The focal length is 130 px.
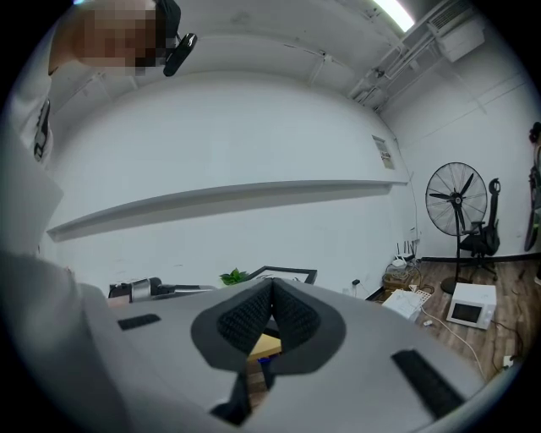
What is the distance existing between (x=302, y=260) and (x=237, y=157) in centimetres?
104.8

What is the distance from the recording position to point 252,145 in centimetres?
100.1

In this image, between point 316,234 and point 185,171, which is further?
point 316,234

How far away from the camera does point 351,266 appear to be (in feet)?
4.131

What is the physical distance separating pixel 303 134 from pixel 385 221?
1.673 metres

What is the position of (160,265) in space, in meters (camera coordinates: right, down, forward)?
(-0.944, 0.409, 0.831)

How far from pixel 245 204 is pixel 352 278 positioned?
1.420 metres

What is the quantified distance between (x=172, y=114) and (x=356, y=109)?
111.15 inches

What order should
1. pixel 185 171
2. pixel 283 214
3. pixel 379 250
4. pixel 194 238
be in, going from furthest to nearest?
pixel 379 250 > pixel 283 214 > pixel 194 238 > pixel 185 171

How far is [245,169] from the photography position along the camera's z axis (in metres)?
0.949

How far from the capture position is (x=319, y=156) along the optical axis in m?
1.170

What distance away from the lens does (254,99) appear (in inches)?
43.49

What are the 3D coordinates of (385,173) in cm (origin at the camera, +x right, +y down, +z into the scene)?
(166.4, -63.3, 147.0)

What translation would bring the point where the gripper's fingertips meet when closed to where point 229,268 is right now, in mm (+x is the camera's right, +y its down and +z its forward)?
(-342, 370, 861)

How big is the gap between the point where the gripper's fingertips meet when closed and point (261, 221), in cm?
98.5

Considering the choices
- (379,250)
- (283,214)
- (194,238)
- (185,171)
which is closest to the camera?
(185,171)

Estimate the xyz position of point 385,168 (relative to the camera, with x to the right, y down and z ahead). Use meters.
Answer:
(1.715, -0.730, 1.500)

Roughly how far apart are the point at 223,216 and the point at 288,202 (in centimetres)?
59.4

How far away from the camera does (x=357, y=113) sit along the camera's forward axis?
5.399ft

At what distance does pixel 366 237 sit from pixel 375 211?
0.440 meters

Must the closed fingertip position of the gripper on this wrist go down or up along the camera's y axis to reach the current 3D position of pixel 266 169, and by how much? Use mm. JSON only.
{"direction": "up", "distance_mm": 433}

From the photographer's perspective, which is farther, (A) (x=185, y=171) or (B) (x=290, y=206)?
(B) (x=290, y=206)

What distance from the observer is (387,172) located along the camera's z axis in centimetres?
150.6

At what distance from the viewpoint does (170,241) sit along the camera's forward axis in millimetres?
883

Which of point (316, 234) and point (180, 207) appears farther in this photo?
point (316, 234)

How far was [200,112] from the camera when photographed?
92.7cm

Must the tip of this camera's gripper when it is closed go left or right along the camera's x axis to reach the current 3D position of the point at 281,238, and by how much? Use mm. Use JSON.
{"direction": "right", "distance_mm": 91}
